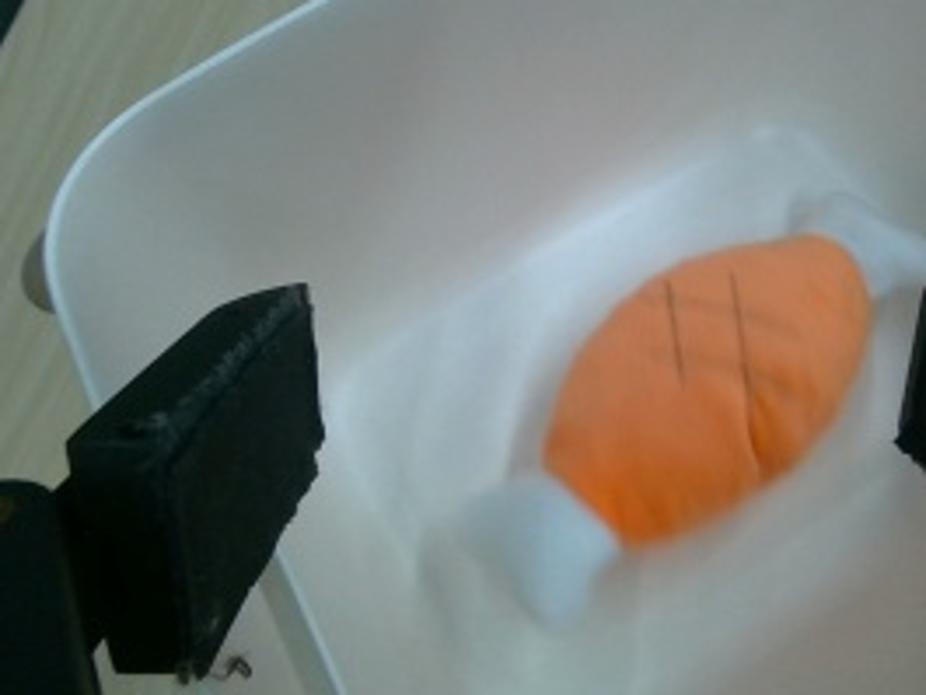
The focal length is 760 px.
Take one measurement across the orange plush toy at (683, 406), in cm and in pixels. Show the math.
True span ≈ 18.7 cm
Opposite edges: (505, 585), (876, 215)
Span in pixels = √((876 - 505)² + (585 - 215)²) = 524 px
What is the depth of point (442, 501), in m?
0.26
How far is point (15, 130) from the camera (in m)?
0.34
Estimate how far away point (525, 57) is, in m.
0.22
